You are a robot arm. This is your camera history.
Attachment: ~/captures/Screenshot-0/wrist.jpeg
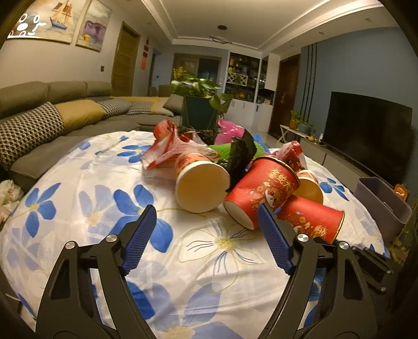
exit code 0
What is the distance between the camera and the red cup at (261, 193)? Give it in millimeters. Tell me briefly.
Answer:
183 millimeters from the camera.
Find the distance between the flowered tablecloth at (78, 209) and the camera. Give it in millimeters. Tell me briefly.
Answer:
Around 152 millimeters.
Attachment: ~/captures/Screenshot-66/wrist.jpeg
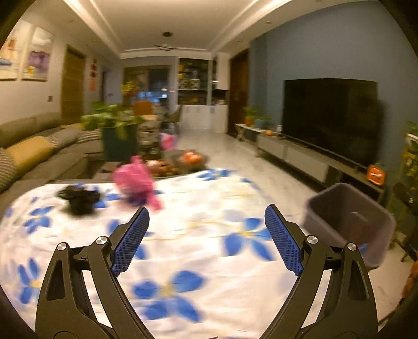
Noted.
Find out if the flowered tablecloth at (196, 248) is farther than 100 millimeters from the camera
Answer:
yes
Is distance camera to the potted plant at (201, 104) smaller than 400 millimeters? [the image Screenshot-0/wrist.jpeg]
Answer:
no
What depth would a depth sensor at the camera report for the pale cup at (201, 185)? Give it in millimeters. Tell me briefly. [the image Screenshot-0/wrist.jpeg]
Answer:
Approximately 202 millimeters.
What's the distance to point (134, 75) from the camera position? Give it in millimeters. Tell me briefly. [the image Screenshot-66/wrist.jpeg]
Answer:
Approximately 4025 millimeters.
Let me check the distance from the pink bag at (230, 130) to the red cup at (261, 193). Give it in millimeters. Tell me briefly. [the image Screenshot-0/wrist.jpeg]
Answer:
Straight line: 240 millimeters.
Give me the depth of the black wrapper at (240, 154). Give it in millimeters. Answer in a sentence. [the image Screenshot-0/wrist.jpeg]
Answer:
Its depth is about 229 millimeters.
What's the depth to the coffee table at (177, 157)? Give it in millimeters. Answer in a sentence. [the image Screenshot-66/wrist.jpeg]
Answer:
It's 954 millimeters away.
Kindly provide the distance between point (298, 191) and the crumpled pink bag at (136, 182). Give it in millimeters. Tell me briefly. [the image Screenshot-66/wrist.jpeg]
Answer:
Straight line: 1616 millimeters.
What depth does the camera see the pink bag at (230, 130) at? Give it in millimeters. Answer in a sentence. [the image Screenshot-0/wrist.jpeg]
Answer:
Its depth is about 389 millimeters.
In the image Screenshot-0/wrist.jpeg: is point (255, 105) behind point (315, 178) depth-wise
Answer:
yes
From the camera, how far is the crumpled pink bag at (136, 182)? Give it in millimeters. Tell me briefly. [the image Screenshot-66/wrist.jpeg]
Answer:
321 millimeters or so.
